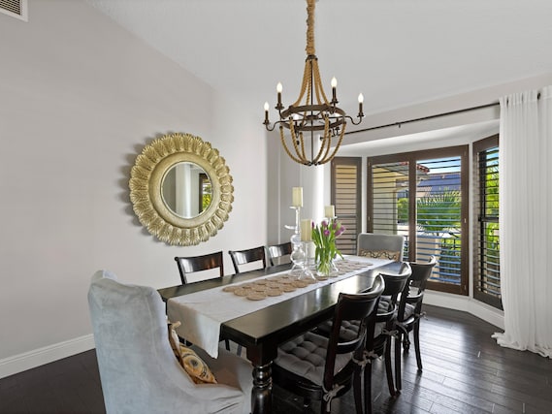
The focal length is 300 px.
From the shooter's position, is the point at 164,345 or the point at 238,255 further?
the point at 238,255

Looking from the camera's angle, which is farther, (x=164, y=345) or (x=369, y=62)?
(x=369, y=62)

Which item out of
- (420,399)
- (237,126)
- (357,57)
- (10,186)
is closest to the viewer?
(420,399)

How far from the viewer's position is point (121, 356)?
1.22 meters

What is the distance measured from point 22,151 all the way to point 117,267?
4.07 ft

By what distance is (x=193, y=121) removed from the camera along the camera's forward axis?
3.57 meters

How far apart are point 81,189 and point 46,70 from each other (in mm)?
1017

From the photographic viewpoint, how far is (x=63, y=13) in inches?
105

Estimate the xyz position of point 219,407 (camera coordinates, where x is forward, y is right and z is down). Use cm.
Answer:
(132, -24, 87)

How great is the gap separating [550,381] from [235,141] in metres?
3.86

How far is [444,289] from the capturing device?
381 centimetres

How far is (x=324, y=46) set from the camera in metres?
2.78

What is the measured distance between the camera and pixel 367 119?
12.8 ft

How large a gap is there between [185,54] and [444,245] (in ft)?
12.7

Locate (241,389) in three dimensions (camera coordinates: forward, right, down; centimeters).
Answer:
(144, -16, 87)

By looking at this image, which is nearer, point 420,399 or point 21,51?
point 420,399

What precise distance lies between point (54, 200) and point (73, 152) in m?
0.44

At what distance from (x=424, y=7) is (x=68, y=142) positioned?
3125 mm

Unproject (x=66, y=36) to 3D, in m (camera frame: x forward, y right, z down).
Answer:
(2.69, -1.82, -1.49)

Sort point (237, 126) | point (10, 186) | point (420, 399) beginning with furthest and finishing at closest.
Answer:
1. point (237, 126)
2. point (10, 186)
3. point (420, 399)

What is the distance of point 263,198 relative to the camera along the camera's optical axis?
14.5ft

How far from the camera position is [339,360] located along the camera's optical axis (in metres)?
1.57

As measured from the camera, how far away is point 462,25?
7.61ft
